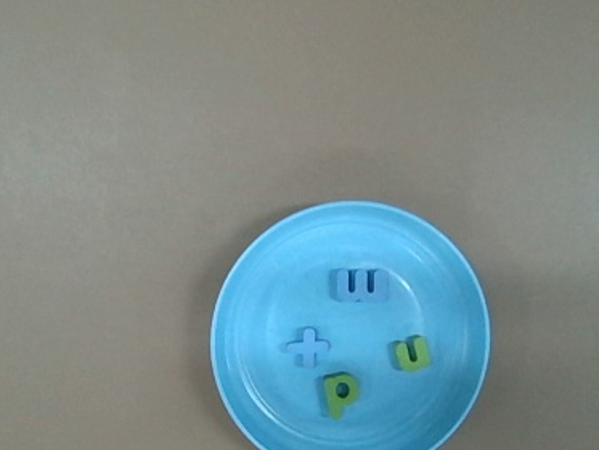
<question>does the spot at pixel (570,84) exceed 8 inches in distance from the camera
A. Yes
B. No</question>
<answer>A. Yes</answer>
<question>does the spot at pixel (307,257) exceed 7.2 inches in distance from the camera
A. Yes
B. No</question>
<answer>A. Yes</answer>
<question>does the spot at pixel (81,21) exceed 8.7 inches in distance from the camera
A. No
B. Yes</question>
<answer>B. Yes</answer>
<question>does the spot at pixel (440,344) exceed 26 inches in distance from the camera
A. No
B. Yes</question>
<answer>A. No</answer>
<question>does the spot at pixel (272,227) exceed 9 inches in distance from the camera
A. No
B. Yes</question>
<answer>B. Yes</answer>
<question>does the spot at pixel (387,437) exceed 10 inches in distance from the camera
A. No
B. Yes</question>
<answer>B. Yes</answer>
